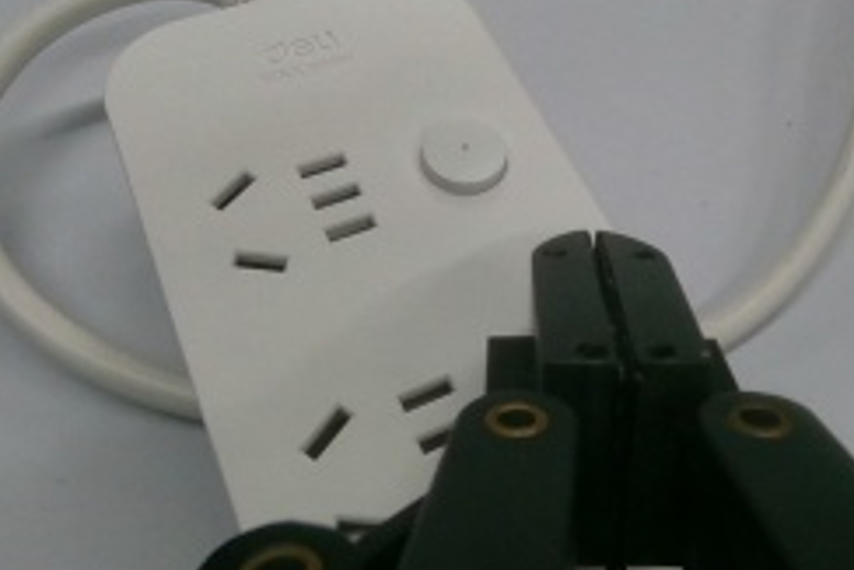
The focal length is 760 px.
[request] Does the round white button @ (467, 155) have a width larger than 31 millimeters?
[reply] No
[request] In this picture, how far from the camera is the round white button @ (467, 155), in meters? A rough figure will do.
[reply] 0.12 meters, roughly.
